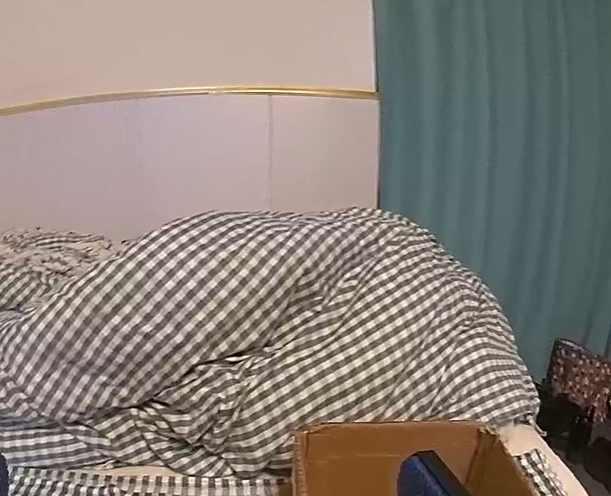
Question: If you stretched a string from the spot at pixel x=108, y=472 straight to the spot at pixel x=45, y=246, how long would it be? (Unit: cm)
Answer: Close to 58.2 centimetres.

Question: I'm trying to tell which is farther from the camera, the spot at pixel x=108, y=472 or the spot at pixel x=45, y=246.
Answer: The spot at pixel x=45, y=246 is deeper.

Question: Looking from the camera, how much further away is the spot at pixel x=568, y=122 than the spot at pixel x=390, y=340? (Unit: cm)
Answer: Roughly 95.6 centimetres.

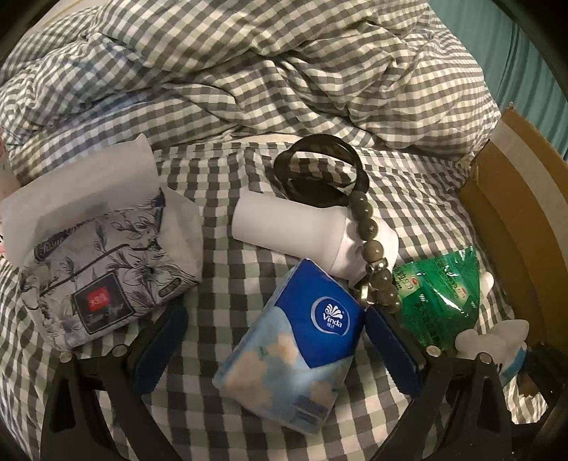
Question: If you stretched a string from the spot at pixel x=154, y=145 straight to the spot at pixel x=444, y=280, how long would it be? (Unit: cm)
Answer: Close to 27.7 centimetres.

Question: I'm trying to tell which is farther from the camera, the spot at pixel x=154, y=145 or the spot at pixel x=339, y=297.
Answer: The spot at pixel x=154, y=145 is deeper.

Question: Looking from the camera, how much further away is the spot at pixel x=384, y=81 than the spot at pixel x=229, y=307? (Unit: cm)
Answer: Roughly 5.2 centimetres.

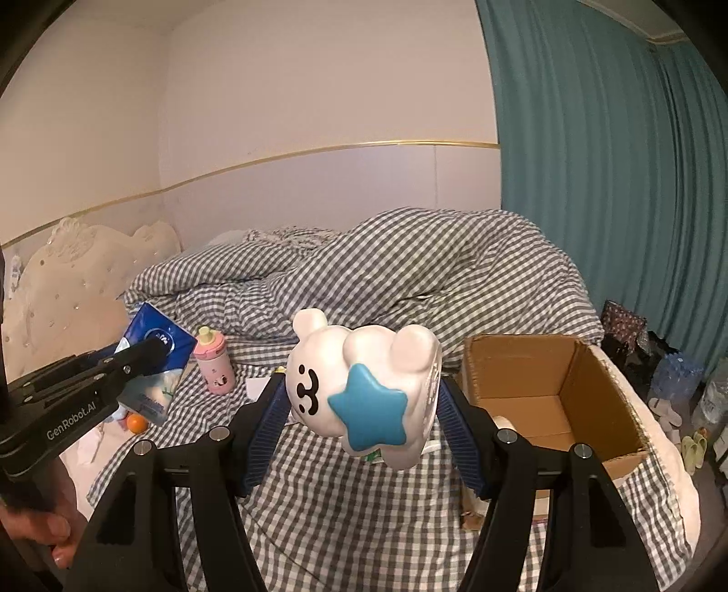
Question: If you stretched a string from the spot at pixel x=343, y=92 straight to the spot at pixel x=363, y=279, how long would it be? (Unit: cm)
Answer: Close to 113.9 centimetres.

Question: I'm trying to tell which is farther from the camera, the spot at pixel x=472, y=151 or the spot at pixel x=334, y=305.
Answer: The spot at pixel x=472, y=151 is deeper.

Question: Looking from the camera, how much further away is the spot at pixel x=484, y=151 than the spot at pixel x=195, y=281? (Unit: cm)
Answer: Roughly 46.7 centimetres.

